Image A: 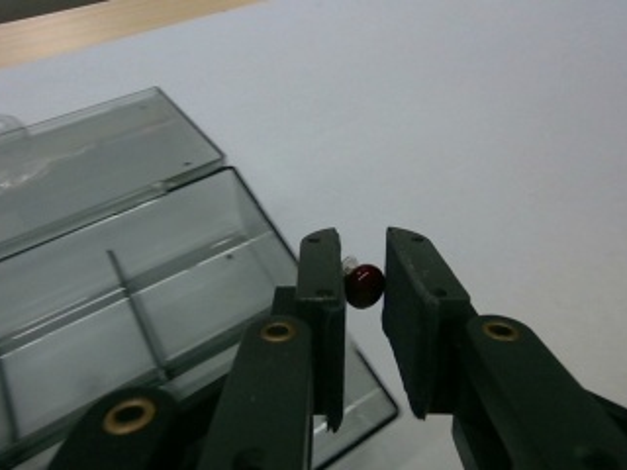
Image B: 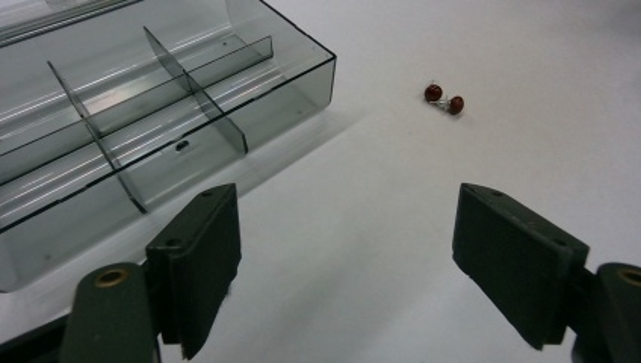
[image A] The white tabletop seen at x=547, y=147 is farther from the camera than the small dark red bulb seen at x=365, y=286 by 0.174 m.
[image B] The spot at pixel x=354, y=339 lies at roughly 0.143 m from the camera.
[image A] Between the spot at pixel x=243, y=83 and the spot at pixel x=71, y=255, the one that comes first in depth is the spot at pixel x=71, y=255.
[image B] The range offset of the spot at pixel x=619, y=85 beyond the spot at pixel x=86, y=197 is 0.095 m.
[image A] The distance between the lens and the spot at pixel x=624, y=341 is 0.200 m.
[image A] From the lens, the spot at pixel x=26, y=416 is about 0.171 m away.
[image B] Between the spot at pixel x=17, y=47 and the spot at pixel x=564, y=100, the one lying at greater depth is the spot at pixel x=564, y=100.
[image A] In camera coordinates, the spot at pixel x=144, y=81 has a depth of 0.293 m.
